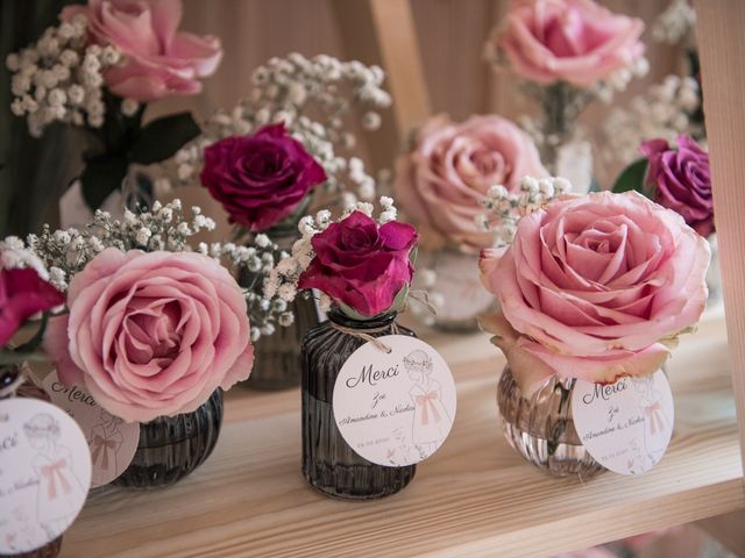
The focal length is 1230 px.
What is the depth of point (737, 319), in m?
0.495
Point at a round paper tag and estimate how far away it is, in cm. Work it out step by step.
Position in the image: (395, 401)
Endpoints: (387, 465), (403, 336)
Span in the image = sqrt((403 - 387)^2 + (465 - 336)^2) = 130 px
Actual span: about 5.1 cm
Depth = focal length * actual span / span in the image = 1230 * 5.1 / 130 = 48.3 cm
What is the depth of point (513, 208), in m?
0.530
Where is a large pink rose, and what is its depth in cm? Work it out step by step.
Position in the image: (597, 287)
Endpoints: (485, 324), (707, 250)
Span in the image = sqrt((707 - 485)^2 + (324 - 250)^2) = 234 px
Actual span: about 8.9 cm
Depth = focal length * actual span / span in the image = 1230 * 8.9 / 234 = 46.8 cm
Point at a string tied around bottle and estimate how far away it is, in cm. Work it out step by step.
Position in the image: (368, 334)
Endpoints: (331, 326), (399, 334)
Span in the image = sqrt((399 - 331)^2 + (334 - 326)^2) = 68 px
Actual span: about 2.7 cm
Depth = focal length * actual span / span in the image = 1230 * 2.7 / 68 = 48.8 cm
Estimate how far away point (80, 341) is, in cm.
44.3
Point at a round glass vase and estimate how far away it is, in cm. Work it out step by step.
Position in the image: (321, 422)
Endpoints: (333, 310), (347, 499)
Span in the image = sqrt((347 - 333)^2 + (499 - 310)^2) = 190 px
Actual span: about 7.6 cm
Depth = focal length * actual span / span in the image = 1230 * 7.6 / 190 = 49.2 cm
